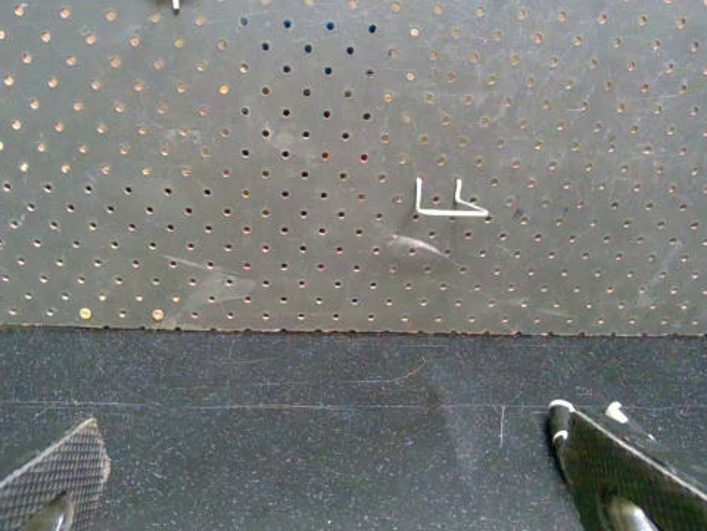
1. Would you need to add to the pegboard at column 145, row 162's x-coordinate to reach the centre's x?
yes
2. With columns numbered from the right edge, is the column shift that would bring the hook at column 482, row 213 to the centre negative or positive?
positive
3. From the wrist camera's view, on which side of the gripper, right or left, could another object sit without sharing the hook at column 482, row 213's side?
left
